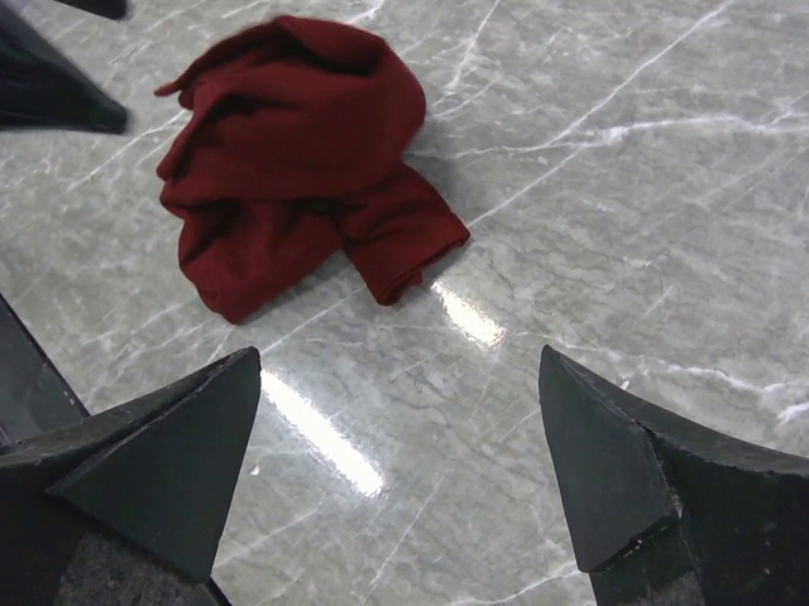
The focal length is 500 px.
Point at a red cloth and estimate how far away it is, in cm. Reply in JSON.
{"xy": [285, 173], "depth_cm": 34.8}
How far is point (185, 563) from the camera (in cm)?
10.2
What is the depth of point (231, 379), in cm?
12.6
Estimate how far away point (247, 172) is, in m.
0.349
